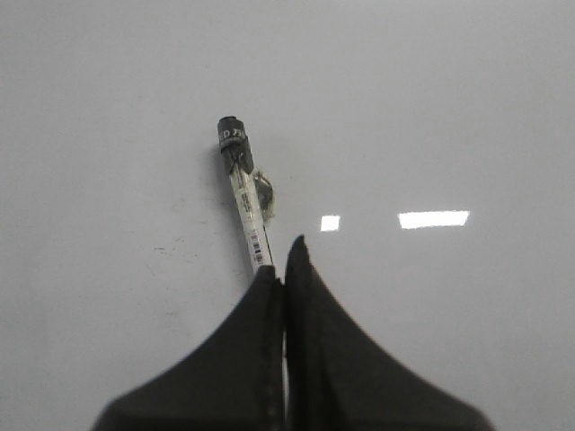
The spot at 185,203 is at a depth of 33 centimetres.
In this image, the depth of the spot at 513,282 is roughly 33 centimetres.
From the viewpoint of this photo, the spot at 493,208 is 33 centimetres away.
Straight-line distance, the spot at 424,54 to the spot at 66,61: 28 centimetres.
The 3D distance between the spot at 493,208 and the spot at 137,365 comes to 29 centimetres.
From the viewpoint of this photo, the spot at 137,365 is 32 centimetres away.
